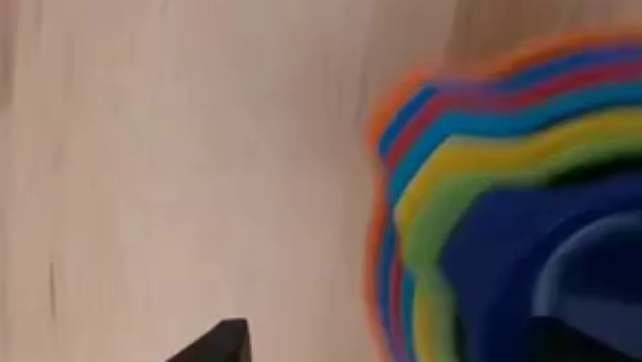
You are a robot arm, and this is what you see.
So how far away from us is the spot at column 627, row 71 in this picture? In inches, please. Approx. 4.1 in.
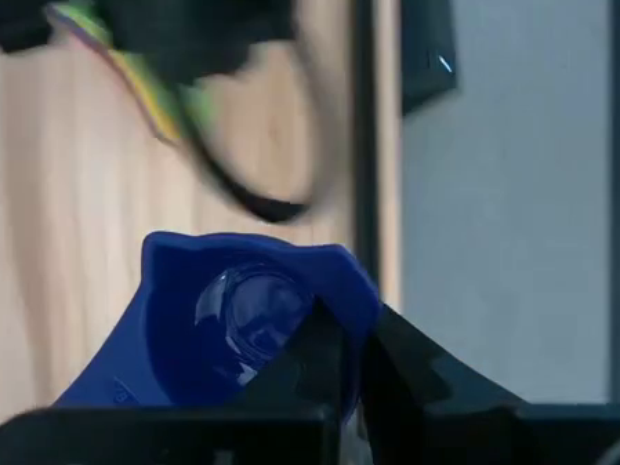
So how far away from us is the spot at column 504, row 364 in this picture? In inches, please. Approx. 51.8 in.
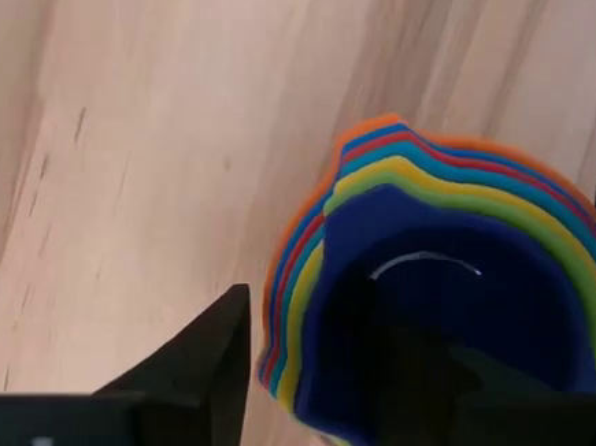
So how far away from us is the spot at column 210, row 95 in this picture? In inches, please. Approx. 5.4 in.
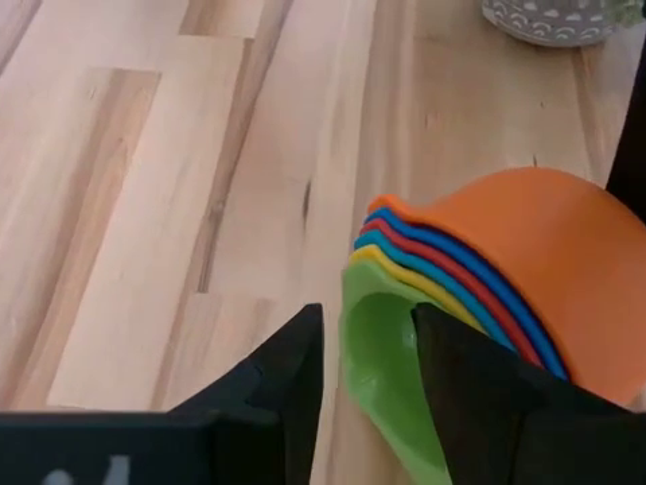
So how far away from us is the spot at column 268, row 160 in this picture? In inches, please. Approx. 8.3 in.
